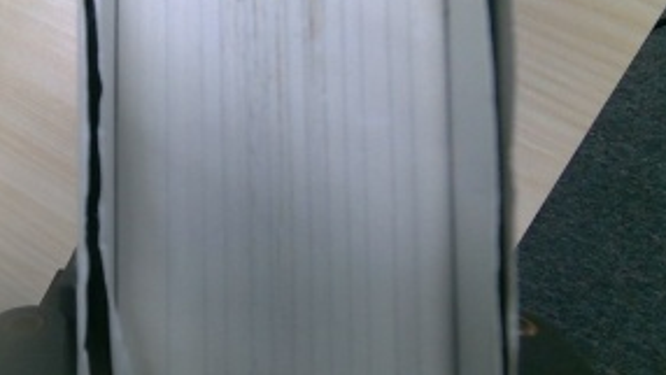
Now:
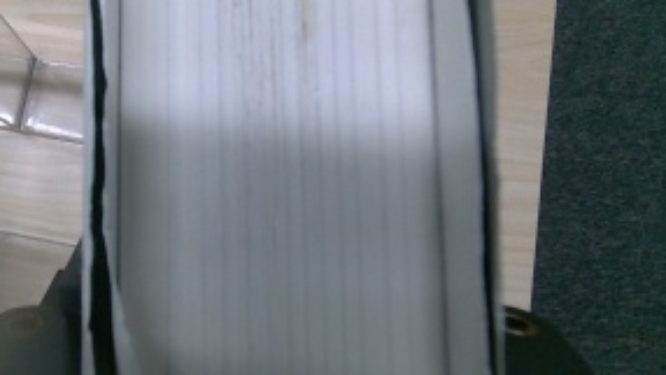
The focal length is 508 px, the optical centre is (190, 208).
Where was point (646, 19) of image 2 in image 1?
out of view
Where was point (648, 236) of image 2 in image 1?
out of view
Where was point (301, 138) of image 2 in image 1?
moved
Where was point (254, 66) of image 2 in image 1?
moved
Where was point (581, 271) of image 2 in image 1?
[595, 290]
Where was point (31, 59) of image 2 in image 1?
out of view
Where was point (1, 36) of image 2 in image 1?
out of view
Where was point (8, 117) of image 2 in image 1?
out of view
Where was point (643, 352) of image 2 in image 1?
out of view
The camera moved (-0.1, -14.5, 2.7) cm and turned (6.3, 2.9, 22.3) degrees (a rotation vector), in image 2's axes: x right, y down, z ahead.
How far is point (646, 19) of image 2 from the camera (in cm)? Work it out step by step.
In image 1: out of view, so can't triangulate
Depth ≈ 92.4 cm
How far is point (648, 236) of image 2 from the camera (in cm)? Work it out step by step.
In image 1: out of view, so can't triangulate
Depth ≈ 89.5 cm
